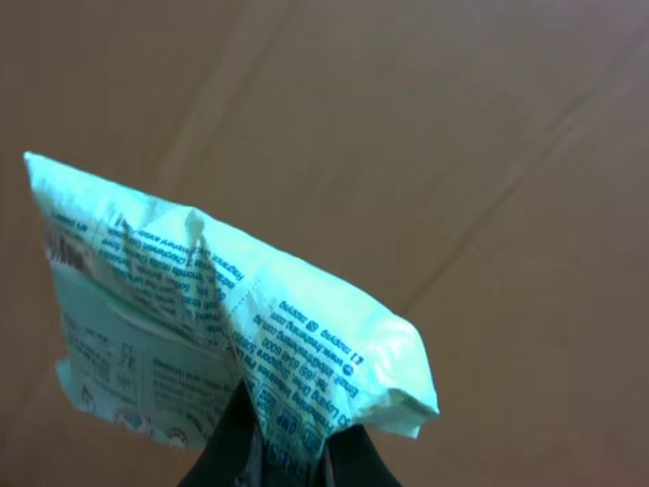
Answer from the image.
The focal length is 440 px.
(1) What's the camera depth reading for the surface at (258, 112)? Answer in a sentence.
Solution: The camera is 7.8 in from the surface at (258, 112).
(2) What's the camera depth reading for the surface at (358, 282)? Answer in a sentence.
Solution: The camera is 8.5 in from the surface at (358, 282).
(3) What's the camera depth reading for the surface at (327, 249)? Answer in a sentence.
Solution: The camera is 8.3 in from the surface at (327, 249).
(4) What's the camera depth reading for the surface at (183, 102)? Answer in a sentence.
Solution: The camera is 7.8 in from the surface at (183, 102).
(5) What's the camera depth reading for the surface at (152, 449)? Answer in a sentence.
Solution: The camera is 10.0 in from the surface at (152, 449).
